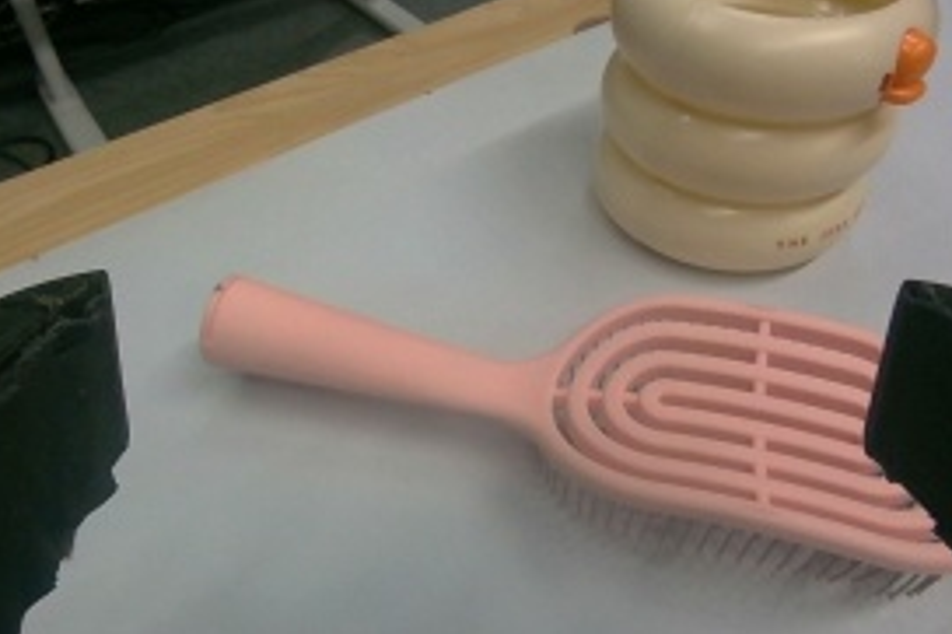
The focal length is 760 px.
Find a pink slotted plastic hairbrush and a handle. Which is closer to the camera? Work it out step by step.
Pink slotted plastic hairbrush: at (694, 408), depth ≈ 20.8 cm
Handle: at (281, 338), depth ≈ 23.4 cm
Comparison: 20.8 < 23.4
Answer: pink slotted plastic hairbrush
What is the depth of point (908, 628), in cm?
19.3
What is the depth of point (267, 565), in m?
0.211
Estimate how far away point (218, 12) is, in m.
1.897
